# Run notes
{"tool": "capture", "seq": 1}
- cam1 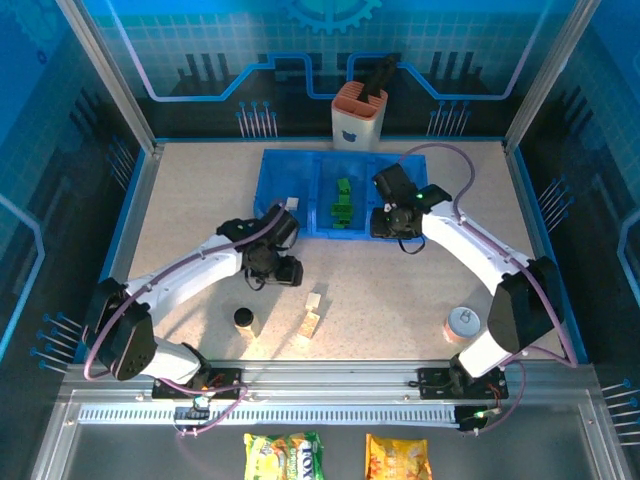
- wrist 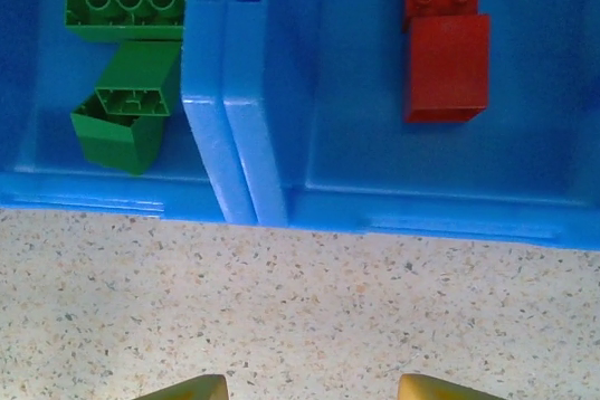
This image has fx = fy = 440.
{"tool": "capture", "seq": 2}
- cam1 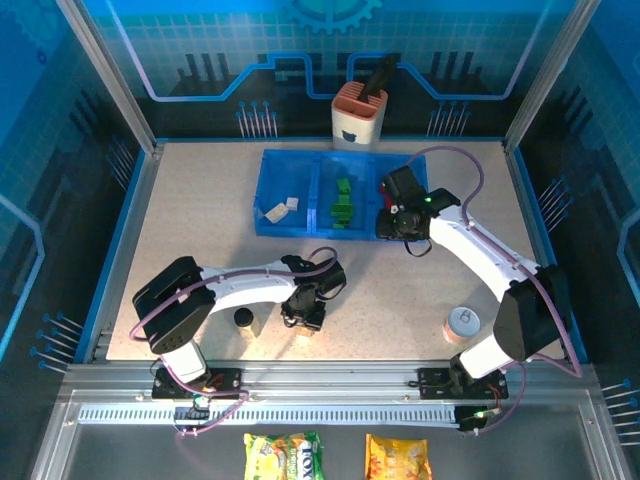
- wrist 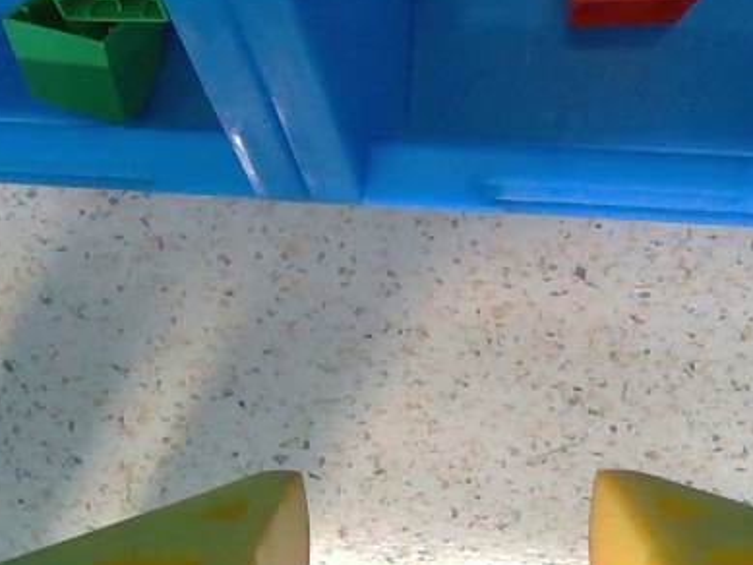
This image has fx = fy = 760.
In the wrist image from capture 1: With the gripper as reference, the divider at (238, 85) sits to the left.
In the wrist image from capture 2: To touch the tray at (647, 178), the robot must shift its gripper 0.045 m to the right, 0.008 m up and 0.087 m forward.
